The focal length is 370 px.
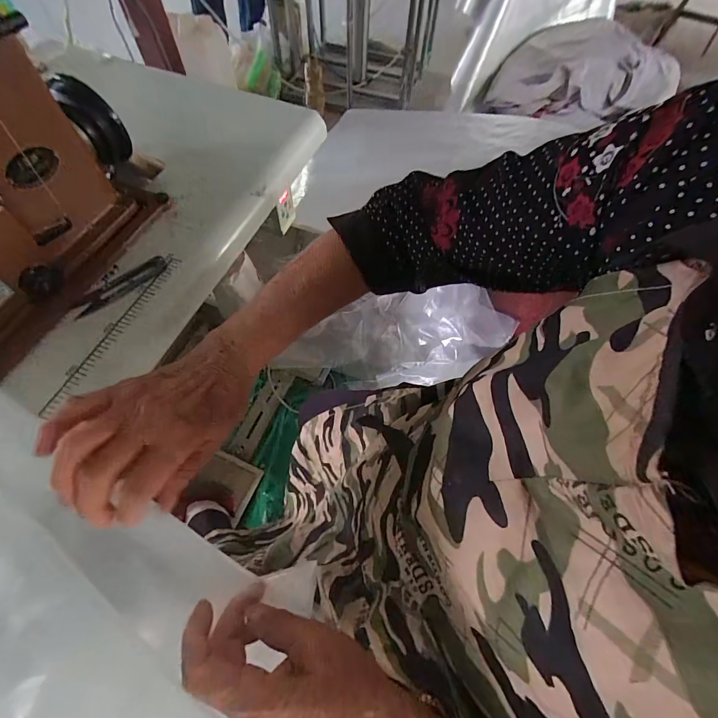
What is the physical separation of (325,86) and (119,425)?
1.951m

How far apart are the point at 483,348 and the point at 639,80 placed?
0.836m

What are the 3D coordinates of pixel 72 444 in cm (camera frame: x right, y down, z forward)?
(-17.7, 5.3, 22.7)

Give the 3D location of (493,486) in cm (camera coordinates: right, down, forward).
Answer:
(8.3, 7.8, 22.6)

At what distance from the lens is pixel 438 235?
298mm

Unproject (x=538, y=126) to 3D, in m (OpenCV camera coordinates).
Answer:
(0.432, -0.558, 0.886)

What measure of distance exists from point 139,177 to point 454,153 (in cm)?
63.9

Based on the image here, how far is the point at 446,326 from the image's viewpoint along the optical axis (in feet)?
2.908

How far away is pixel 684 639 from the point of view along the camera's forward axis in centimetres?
14.2

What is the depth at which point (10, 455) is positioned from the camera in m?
0.249

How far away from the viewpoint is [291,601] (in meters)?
0.266

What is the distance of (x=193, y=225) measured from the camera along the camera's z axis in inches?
17.82

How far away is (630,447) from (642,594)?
0.072 metres

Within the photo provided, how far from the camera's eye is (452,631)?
25.1cm

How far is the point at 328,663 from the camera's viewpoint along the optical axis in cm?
21.9

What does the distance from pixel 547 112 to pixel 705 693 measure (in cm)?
127.5

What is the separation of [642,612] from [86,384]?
16.72 inches

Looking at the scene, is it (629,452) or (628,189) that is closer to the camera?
(629,452)

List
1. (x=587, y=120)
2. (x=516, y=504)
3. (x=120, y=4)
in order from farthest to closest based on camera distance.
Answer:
(x=120, y=4) → (x=587, y=120) → (x=516, y=504)

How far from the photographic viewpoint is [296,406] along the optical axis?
1.047 m

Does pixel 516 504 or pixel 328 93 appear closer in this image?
pixel 516 504

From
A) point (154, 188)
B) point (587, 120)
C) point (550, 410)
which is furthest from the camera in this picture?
point (587, 120)

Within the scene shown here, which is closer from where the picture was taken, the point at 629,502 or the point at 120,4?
the point at 629,502
